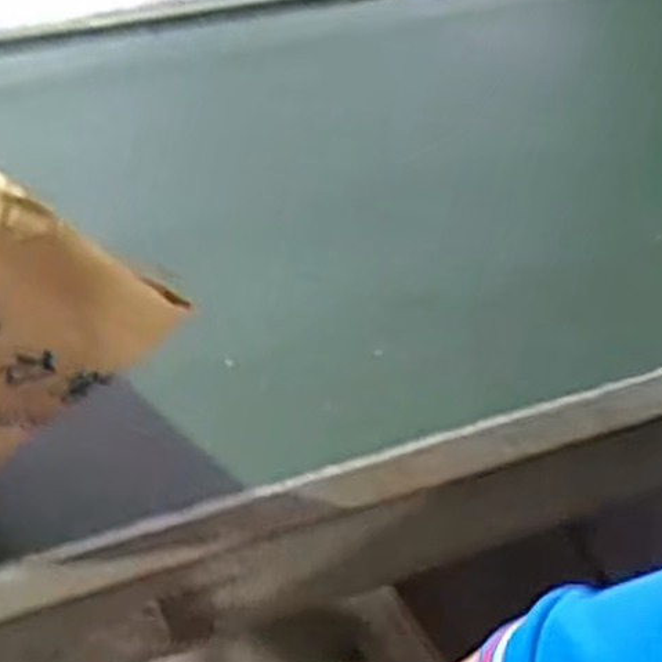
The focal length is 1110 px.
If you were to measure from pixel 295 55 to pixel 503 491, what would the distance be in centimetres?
102.2

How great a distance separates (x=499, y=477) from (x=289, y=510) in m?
0.176

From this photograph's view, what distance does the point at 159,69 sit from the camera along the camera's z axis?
1.721 m

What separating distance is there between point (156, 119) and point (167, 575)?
3.352 feet

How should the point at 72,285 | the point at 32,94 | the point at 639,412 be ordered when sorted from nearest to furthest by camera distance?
1. the point at 72,285
2. the point at 639,412
3. the point at 32,94

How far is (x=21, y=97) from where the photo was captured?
169.4cm

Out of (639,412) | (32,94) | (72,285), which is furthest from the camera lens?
(32,94)

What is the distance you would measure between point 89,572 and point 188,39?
1134 millimetres

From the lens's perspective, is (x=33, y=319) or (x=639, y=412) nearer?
(x=33, y=319)

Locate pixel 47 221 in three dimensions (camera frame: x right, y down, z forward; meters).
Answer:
(-0.194, -0.073, 0.793)

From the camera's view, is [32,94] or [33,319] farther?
[32,94]

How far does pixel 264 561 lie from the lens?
858 mm

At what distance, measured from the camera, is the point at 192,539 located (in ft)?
2.756

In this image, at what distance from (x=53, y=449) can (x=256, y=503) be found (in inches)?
8.66

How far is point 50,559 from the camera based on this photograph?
2.748ft

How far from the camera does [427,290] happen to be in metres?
1.187

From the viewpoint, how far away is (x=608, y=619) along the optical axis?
36.0 centimetres

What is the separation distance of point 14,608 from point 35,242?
0.258 m

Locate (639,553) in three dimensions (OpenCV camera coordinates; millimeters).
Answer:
(464, 334, 1617)

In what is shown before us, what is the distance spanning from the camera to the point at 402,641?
1537mm

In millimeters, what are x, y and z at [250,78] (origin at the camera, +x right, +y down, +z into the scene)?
(-118, -378, 1737)

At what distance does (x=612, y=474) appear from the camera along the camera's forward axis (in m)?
0.961
